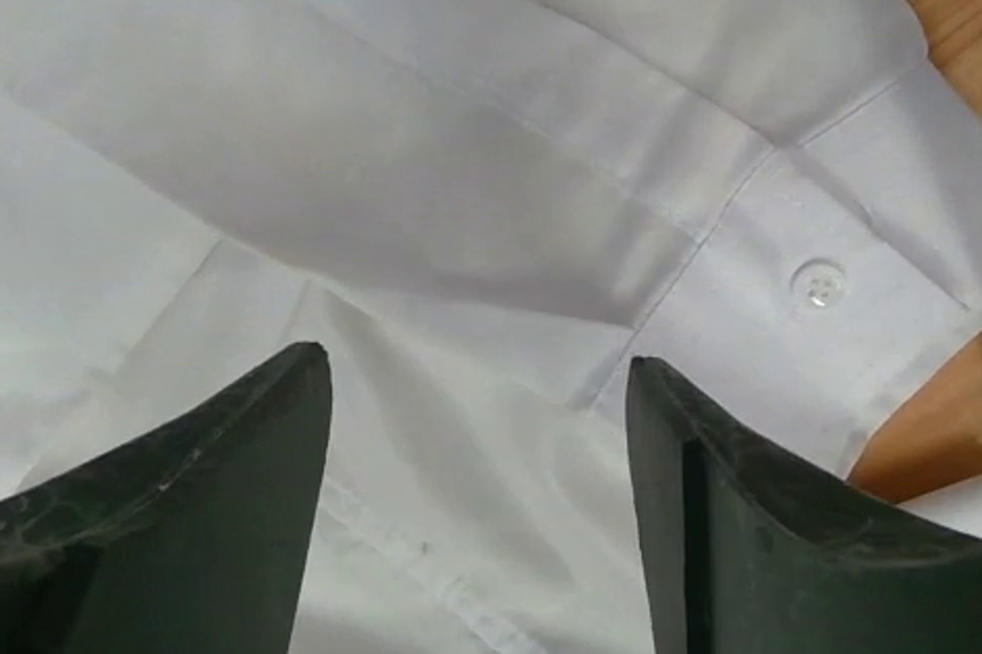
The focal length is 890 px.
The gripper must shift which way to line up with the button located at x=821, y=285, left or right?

Pretty sure it's right.

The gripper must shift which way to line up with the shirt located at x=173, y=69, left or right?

Pretty sure it's left.

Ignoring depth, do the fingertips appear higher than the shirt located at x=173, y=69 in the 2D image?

No.

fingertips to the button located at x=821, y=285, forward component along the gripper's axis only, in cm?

Close to 4.1 cm.

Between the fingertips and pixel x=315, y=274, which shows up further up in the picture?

Pixel x=315, y=274 is further up in the picture.

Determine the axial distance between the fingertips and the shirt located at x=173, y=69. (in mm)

79 mm.

